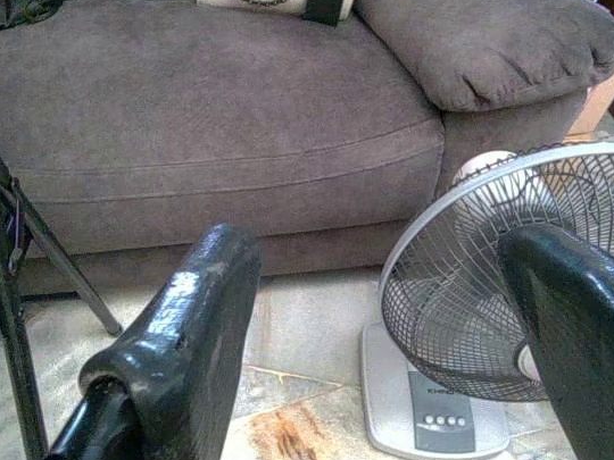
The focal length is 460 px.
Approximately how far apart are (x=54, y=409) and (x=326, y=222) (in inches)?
20.83

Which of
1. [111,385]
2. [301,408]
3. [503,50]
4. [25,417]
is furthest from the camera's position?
[301,408]

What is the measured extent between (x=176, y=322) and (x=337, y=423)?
0.76m

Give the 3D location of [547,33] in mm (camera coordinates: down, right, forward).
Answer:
(-259, 317, 597)

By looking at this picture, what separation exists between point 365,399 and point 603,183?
18.96 inches

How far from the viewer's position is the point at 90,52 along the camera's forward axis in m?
0.64

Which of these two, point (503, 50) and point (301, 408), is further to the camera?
point (301, 408)

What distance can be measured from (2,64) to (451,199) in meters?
0.64

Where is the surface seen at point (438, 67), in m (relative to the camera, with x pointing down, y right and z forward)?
(-0.227, 0.184, 0.637)

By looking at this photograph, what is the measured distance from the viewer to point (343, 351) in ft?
2.79

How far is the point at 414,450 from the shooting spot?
688 millimetres

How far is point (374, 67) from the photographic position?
0.71 m

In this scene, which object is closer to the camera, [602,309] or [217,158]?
[602,309]

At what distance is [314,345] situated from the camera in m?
0.85

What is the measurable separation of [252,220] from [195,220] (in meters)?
0.08

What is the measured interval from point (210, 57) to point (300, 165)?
208mm

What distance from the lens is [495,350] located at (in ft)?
1.70

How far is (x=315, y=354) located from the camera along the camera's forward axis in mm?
842

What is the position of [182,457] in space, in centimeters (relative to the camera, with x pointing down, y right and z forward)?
(3.1, -1.7, 6.3)

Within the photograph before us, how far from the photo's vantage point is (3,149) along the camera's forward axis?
22.65 inches

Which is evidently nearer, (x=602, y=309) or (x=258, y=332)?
(x=602, y=309)

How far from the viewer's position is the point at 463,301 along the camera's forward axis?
0.54m

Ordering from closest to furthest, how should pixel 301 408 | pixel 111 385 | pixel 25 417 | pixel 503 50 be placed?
1. pixel 111 385
2. pixel 25 417
3. pixel 503 50
4. pixel 301 408
